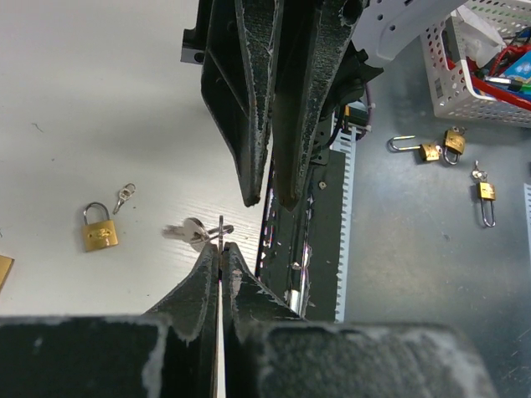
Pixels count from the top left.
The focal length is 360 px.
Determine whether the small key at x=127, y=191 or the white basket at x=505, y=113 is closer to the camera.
the small key

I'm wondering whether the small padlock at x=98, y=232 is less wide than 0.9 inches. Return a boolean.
False

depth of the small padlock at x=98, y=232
Its depth is about 0.427 metres.

